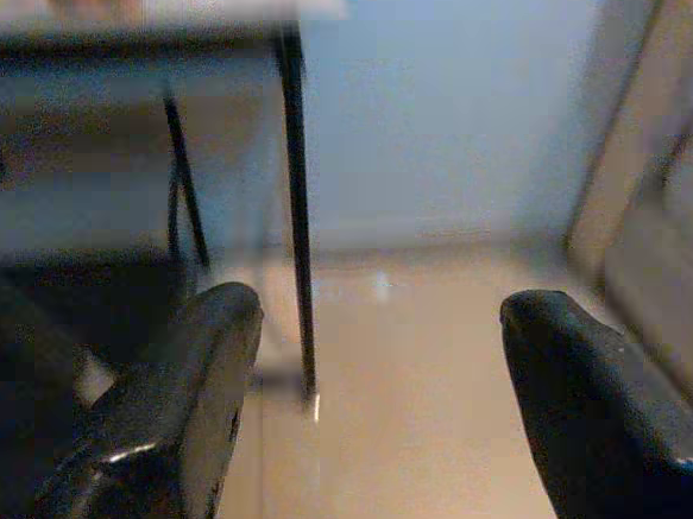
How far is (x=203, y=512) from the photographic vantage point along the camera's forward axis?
0.232 ft

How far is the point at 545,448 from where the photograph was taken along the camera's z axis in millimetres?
82

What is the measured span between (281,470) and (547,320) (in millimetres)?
843

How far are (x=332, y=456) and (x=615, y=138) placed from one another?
861 mm

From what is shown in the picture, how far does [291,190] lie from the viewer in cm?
70.7

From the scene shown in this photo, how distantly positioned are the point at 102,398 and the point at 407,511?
83.6 centimetres

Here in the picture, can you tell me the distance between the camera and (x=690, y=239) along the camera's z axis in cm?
88.1

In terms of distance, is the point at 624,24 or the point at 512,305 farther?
the point at 624,24

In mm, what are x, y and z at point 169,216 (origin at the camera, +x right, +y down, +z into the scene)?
(-293, -70, 800)

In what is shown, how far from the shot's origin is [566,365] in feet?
0.25

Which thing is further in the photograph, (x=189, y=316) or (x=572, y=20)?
(x=572, y=20)

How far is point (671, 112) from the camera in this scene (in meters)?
0.88

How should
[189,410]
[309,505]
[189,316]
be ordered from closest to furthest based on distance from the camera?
[189,410] < [189,316] < [309,505]

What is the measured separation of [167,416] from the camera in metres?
0.06

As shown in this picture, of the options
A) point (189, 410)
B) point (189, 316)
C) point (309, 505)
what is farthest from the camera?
point (309, 505)

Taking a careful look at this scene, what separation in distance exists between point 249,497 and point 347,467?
17.4 cm

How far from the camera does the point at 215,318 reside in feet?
0.27

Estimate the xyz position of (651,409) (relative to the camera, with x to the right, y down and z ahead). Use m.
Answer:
(0.039, 0.019, 0.061)

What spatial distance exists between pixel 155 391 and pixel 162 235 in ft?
2.52

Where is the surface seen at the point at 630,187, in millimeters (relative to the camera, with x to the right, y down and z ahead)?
(590, -150, 1005)

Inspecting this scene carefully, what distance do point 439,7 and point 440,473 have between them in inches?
32.42

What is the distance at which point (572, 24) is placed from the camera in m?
0.93
